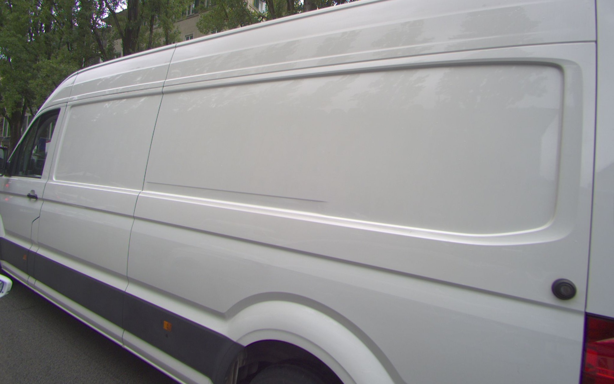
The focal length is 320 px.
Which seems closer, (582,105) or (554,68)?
(554,68)

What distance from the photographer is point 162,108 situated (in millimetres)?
2283

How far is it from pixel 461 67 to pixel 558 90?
410 millimetres

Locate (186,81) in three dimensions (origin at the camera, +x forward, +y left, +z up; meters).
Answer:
(2.19, 0.84, 0.80)

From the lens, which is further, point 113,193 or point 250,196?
point 113,193

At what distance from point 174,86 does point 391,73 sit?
5.51 ft

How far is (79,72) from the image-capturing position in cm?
316

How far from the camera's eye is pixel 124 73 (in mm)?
2633

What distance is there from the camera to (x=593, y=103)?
3.55 ft

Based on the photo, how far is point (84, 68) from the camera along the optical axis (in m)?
3.09

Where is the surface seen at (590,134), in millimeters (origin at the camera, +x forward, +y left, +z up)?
(1089, -974, 220)

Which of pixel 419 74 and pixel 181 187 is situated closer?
pixel 419 74

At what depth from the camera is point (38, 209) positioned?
121 inches

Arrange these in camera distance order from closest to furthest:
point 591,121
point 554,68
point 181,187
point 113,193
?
point 554,68 → point 591,121 → point 181,187 → point 113,193

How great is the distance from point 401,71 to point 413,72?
52mm

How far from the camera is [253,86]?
5.53 feet

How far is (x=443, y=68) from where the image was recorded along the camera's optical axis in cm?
107

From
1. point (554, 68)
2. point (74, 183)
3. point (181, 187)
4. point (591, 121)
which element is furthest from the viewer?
point (74, 183)

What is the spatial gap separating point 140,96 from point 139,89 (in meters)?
0.08

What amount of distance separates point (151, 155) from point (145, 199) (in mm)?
303

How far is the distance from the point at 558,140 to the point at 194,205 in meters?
1.75

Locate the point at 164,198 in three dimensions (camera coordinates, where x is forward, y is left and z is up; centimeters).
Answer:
(210, 96, 1)

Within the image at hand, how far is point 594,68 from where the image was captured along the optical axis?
109cm
